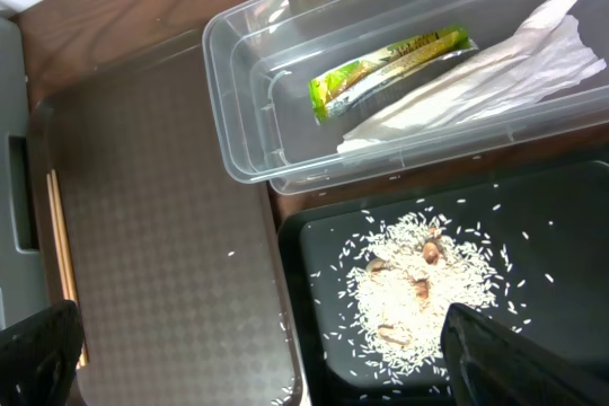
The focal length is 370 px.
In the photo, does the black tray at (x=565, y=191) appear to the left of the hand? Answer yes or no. No
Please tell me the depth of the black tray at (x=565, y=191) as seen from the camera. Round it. The depth is 28 centimeters.
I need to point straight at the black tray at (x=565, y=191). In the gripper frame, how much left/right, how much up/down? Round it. Go 23 centimeters to the right and 4 centimeters down.
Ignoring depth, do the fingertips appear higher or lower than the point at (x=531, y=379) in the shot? In the shot, the fingertips appear higher than the point at (x=531, y=379).
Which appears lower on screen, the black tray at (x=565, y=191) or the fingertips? In the picture, the fingertips appear lower than the black tray at (x=565, y=191).
